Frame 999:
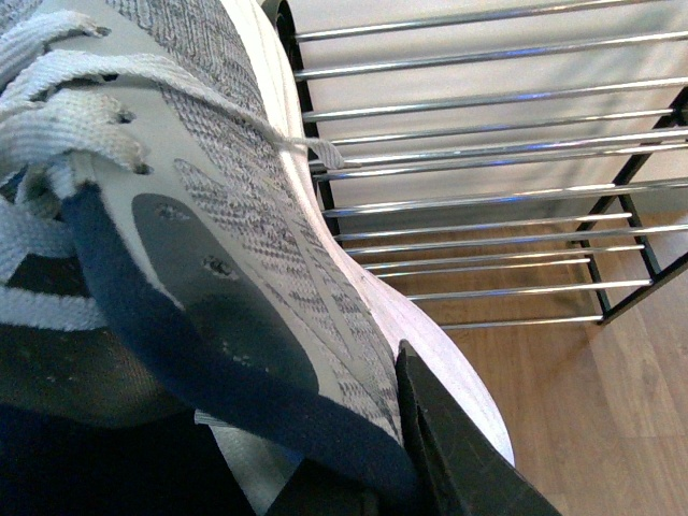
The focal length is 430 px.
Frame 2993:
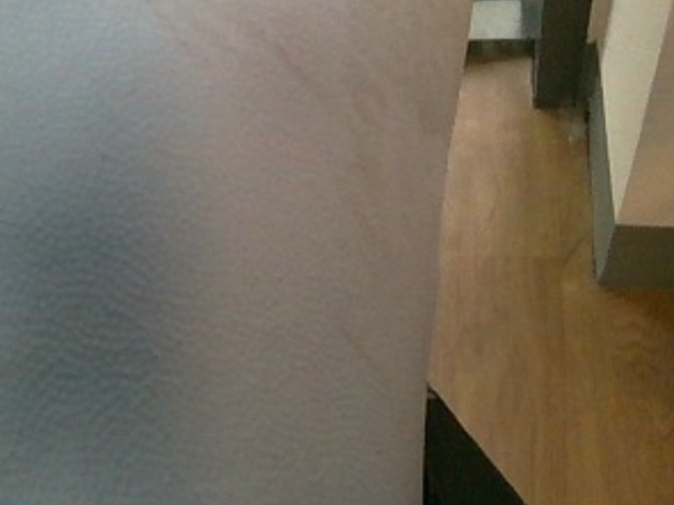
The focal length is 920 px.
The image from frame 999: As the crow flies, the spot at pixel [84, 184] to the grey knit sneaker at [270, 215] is 3.2 centimetres.
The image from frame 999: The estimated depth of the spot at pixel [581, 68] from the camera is 45.3 centimetres.
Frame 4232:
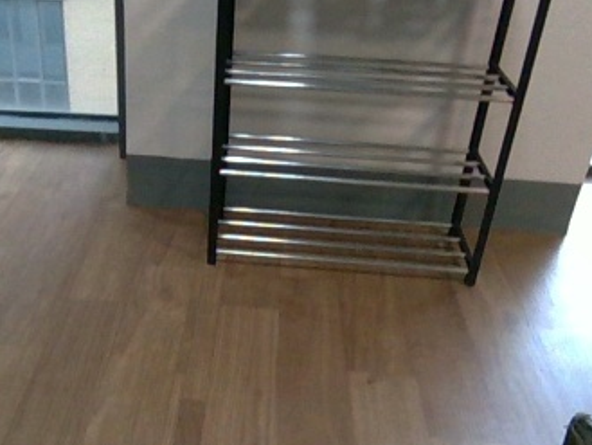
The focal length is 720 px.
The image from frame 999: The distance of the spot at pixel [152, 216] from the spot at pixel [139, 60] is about 3.4 centimetres.
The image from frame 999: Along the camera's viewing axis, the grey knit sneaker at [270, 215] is 8.3 centimetres out.
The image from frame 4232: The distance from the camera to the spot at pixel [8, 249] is 131.3 centimetres.
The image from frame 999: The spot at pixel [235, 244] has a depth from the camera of 7.1 centimetres.
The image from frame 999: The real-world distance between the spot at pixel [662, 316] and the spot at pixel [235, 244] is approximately 90.9 centimetres.
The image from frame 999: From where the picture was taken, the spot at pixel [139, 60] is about 7.7 centimetres away.
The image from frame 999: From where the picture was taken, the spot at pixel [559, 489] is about 64.1 centimetres away.
